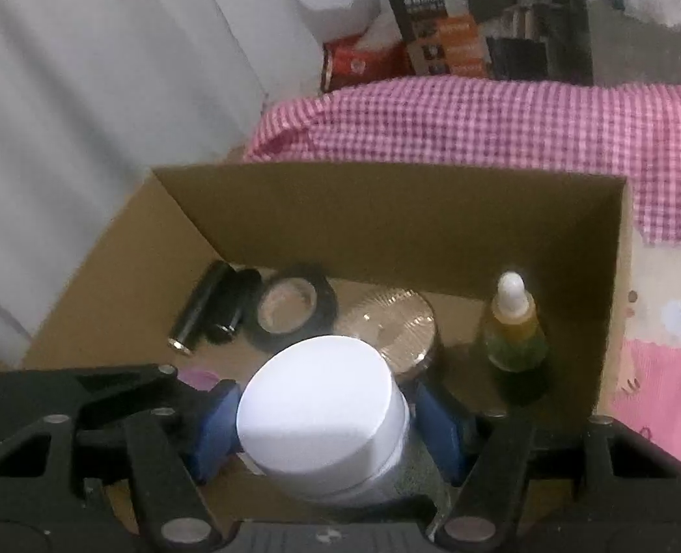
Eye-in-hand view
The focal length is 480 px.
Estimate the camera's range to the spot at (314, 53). I'd estimate 1264 mm.
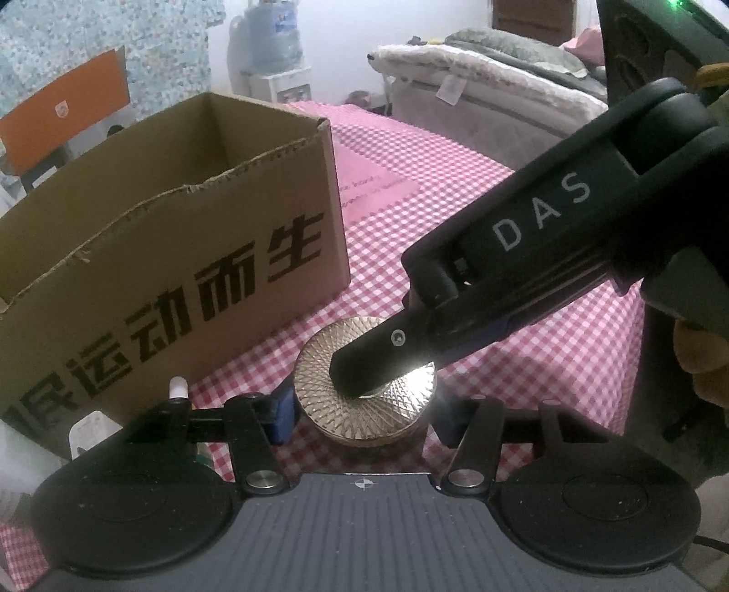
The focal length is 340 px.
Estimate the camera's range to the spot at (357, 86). I'd estimate 1767 mm.
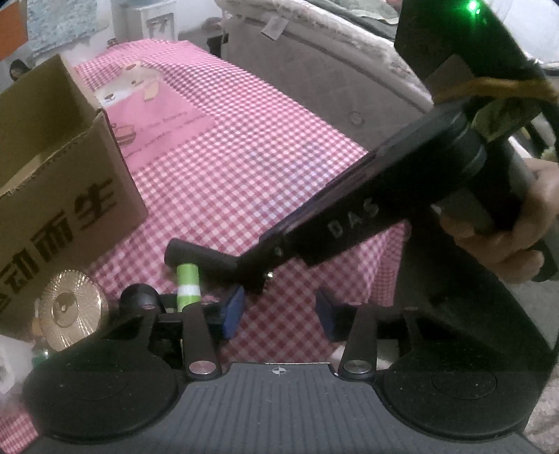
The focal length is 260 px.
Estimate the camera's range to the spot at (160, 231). I'd estimate 191 mm.
